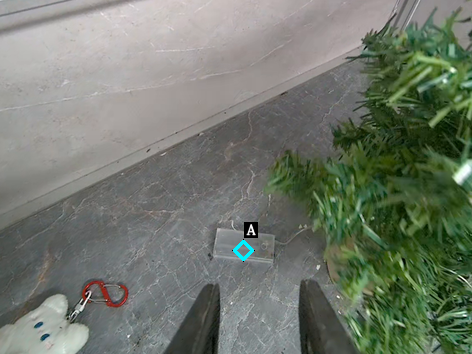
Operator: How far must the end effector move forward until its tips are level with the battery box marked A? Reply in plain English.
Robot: Still 20.8 centimeters.
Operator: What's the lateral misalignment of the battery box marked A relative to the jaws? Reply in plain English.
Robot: Probably 2.2 centimeters to the left.
